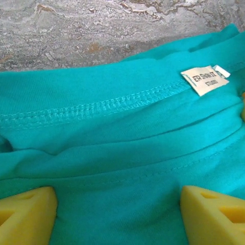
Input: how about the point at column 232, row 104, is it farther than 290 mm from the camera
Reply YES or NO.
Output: NO
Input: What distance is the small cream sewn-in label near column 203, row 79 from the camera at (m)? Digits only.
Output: 0.11
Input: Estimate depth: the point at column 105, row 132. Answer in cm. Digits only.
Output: 9
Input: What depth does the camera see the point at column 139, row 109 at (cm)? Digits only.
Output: 9
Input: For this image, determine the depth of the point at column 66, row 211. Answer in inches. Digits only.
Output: 3
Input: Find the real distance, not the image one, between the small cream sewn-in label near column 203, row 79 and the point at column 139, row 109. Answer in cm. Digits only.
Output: 5
